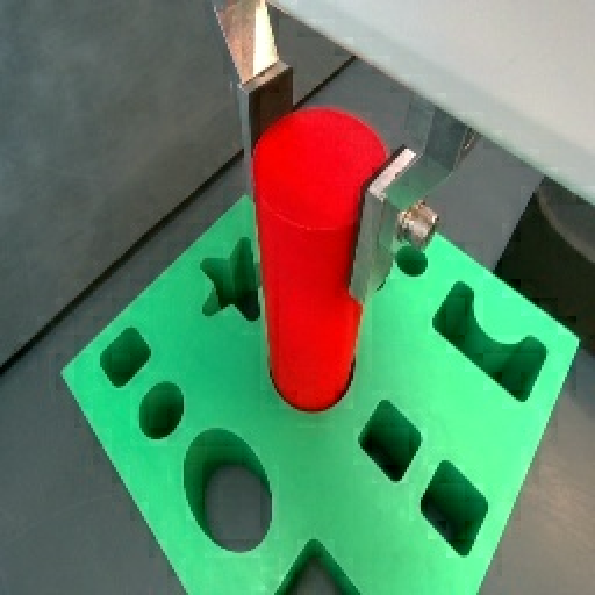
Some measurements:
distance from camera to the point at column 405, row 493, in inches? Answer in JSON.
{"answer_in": 7.3}
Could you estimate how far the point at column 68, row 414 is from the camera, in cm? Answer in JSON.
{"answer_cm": 26.1}
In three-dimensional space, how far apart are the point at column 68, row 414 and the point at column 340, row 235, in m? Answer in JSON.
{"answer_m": 0.238}
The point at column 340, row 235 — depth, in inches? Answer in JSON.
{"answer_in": 4.8}
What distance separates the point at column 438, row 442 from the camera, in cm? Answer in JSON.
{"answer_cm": 19.7}
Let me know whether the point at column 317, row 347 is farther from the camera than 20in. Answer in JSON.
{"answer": false}
